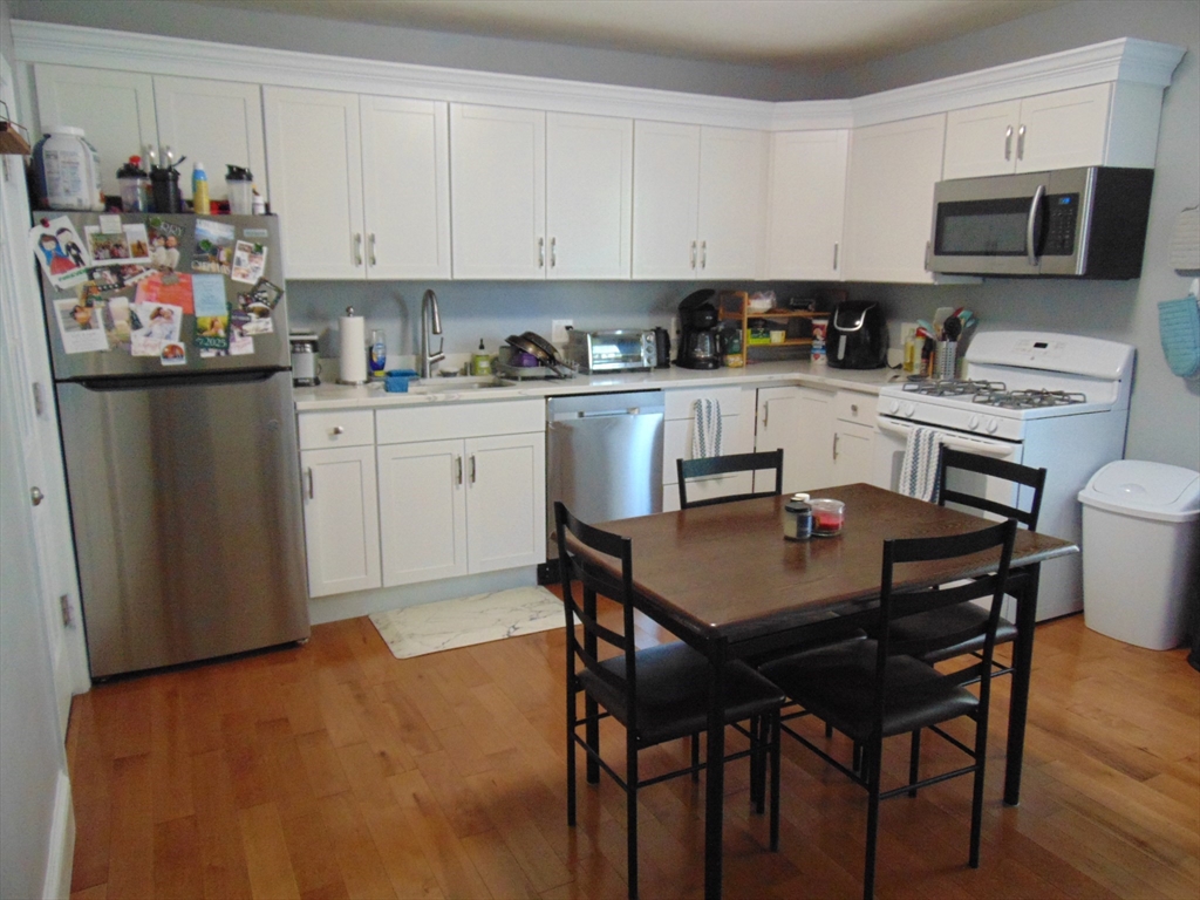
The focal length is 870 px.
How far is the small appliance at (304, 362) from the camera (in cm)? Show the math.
Opposite edges: (303, 331), (305, 386)
True size: about 24.0 cm
Size in pixels = sqrt((305 - 303)^2 + (386 - 331)^2) = 55 px
Distance = focal length * true size / size in pixels = 870 * 24.0 / 55 = 379.6 cm
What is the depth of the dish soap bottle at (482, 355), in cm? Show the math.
Opposite edges: (480, 338), (480, 376)
True size: about 18.4 cm
Size in pixels = 376 - 338 = 38 px
Distance = focal length * true size / size in pixels = 870 * 18.4 / 38 = 421.3 cm
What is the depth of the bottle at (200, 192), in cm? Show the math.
Opposite edges: (198, 162), (202, 215)
True size: about 18.3 cm
Size in pixels = sqrt((202 - 198)^2 + (215 - 162)^2) = 53 px
Distance = focal length * true size / size in pixels = 870 * 18.3 / 53 = 300.4 cm
